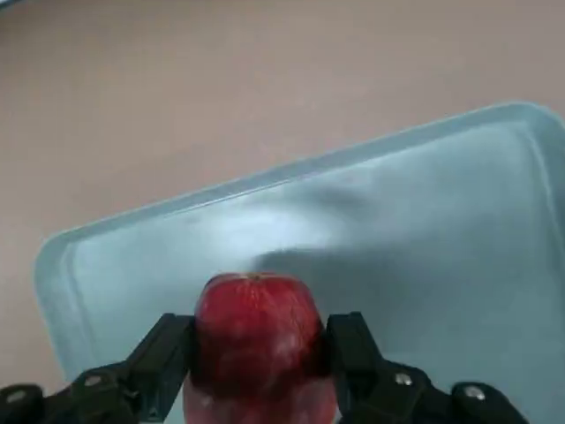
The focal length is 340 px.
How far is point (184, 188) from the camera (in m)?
0.231
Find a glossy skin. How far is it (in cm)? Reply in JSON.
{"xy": [261, 373], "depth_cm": 11.8}
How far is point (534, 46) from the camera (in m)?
0.194
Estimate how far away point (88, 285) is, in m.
0.247
